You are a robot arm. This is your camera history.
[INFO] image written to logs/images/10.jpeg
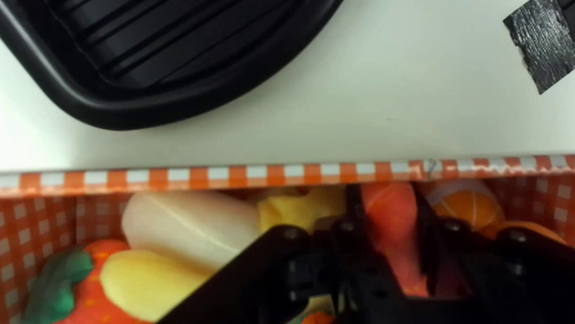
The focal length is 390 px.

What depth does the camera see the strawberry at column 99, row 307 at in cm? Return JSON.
{"value_cm": 16.9}
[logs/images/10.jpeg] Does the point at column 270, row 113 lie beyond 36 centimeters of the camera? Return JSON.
{"value": false}
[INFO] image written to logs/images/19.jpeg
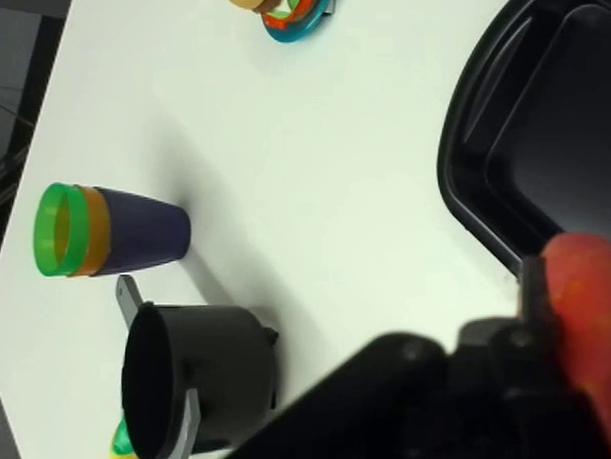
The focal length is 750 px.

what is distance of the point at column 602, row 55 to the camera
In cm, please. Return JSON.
{"value_cm": 38.2}
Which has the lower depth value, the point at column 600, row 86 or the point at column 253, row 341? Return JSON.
{"value": "point at column 600, row 86"}
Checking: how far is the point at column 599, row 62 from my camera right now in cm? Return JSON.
{"value_cm": 38.3}
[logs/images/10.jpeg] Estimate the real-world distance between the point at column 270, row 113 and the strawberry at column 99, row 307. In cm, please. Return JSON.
{"value_cm": 12.0}
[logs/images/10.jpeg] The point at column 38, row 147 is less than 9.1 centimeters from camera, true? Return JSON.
{"value": false}
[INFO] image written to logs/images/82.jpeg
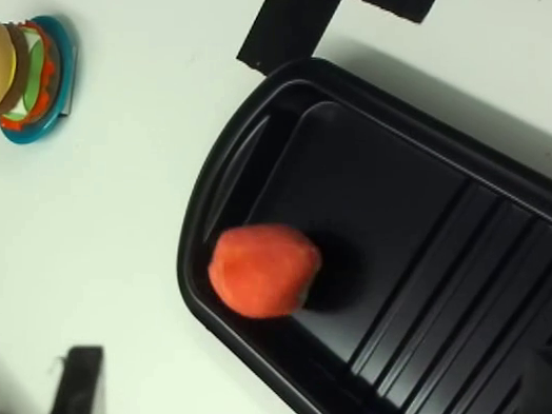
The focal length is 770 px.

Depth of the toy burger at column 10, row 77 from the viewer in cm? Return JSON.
{"value_cm": 54.8}
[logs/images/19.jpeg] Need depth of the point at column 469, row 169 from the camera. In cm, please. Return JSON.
{"value_cm": 43.7}
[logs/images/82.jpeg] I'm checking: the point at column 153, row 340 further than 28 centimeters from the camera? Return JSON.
{"value": true}
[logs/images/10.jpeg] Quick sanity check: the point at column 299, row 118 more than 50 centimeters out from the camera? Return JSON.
{"value": false}
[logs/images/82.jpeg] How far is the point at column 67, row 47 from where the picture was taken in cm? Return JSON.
{"value_cm": 57.9}
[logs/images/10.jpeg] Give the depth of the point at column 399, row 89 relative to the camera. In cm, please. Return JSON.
{"value_cm": 21.5}
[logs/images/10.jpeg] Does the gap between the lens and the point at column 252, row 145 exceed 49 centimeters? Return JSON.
{"value": false}
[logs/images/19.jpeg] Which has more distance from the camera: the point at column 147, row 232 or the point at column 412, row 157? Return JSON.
{"value": "point at column 147, row 232"}
